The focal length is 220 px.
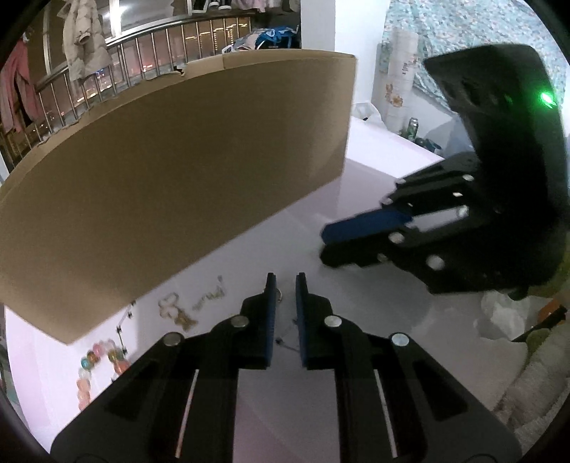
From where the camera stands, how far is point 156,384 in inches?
1.67

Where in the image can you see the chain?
[178,310]

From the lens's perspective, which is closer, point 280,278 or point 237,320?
point 237,320

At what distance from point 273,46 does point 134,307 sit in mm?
1748

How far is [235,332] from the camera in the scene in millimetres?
72

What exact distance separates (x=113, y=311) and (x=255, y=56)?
0.921ft

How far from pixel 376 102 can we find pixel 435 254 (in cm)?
165.9

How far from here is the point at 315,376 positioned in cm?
9.4

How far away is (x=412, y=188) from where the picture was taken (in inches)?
5.17

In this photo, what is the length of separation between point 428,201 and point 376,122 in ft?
4.378

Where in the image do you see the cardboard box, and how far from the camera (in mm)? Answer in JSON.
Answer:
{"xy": [178, 178], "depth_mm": 95}

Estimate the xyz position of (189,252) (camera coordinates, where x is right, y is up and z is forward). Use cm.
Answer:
(-6.3, -1.6, 13.1)

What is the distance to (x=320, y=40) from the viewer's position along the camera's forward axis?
3.051 ft

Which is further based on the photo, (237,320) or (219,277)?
(219,277)

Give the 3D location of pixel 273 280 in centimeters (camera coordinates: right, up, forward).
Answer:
(-0.7, -2.8, 11.4)

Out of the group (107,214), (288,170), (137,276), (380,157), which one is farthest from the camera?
(380,157)

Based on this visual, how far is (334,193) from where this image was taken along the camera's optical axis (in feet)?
0.612

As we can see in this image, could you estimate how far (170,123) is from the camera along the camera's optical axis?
74mm

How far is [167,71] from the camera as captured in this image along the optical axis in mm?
1480
